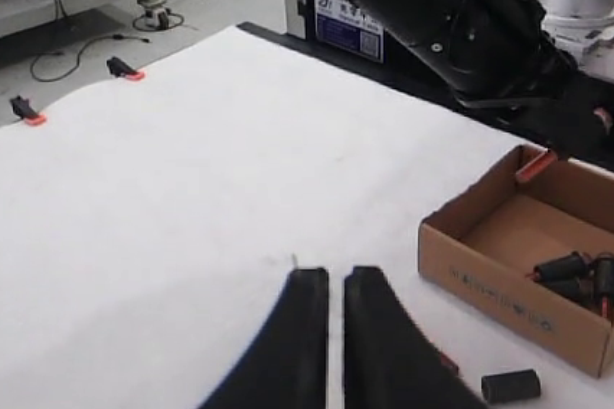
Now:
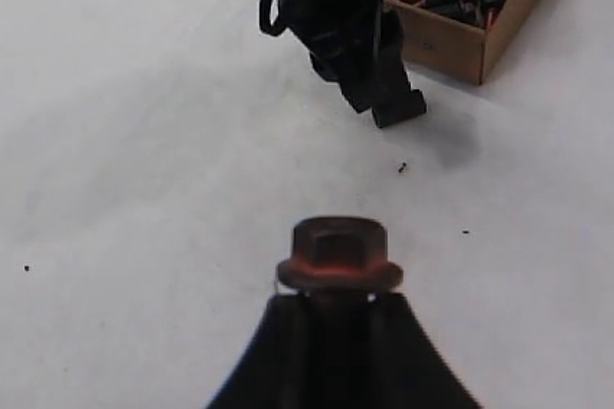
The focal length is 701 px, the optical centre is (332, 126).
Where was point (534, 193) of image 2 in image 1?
out of view
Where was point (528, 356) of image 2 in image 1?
out of view
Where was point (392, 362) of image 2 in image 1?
on the gripper
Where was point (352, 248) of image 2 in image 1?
moved
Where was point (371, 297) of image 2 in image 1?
on the gripper
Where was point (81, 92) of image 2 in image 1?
[191, 309]
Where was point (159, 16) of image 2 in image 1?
[276, 248]
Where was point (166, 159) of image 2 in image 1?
hidden
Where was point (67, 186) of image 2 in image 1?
[158, 405]
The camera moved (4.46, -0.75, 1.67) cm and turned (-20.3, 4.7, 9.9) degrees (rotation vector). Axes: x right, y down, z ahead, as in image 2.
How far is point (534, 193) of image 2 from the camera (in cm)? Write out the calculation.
Same point in image 1: out of view, so can't triangulate
Estimated depth ≈ 43.7 cm
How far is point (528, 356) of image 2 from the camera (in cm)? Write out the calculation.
Same point in image 1: out of view, so can't triangulate
Estimated depth ≈ 38.2 cm
